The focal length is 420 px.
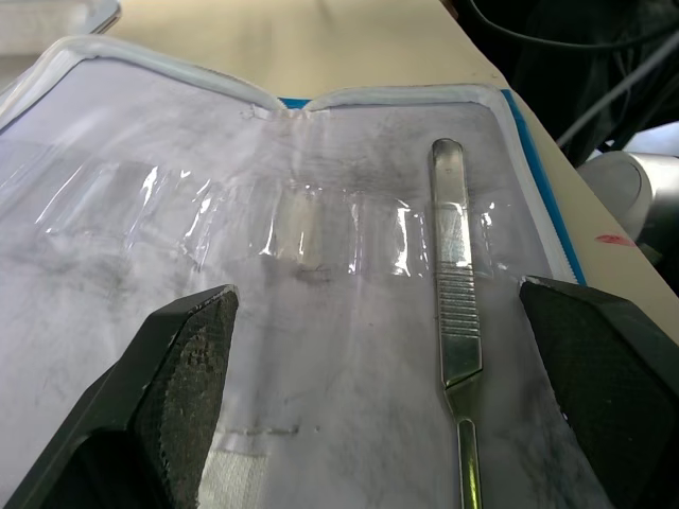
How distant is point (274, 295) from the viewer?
116mm

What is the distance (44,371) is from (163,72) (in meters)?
0.147

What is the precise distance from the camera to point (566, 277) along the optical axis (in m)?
0.111

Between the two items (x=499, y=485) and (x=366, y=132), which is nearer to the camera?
(x=499, y=485)

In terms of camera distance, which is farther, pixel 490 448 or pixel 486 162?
pixel 486 162

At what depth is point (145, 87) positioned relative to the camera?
186 millimetres

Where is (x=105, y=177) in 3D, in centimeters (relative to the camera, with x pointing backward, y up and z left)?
(-15.2, 2.8, 8.7)

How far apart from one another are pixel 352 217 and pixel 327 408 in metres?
0.062

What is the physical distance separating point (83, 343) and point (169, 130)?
0.316 feet

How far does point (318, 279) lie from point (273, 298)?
0.045ft

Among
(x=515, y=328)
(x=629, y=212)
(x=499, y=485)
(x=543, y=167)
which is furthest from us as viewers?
(x=629, y=212)

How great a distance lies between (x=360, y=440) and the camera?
8.9 centimetres

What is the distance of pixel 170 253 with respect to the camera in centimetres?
12.8

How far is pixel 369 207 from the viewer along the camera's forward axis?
13.7cm

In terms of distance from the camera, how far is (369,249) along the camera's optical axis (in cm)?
12.5

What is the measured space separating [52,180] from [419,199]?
5.19 inches

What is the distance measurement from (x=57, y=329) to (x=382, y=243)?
0.305ft

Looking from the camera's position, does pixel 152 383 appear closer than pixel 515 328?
Yes

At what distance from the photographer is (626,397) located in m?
0.064

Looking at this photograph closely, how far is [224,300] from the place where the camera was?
0.091 m

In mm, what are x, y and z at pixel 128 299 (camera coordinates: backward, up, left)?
(-116, -13, 60)

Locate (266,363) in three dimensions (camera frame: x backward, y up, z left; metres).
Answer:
(-0.102, -0.027, 0.018)

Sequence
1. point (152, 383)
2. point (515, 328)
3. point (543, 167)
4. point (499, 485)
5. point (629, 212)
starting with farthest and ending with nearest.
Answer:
point (629, 212), point (543, 167), point (515, 328), point (499, 485), point (152, 383)
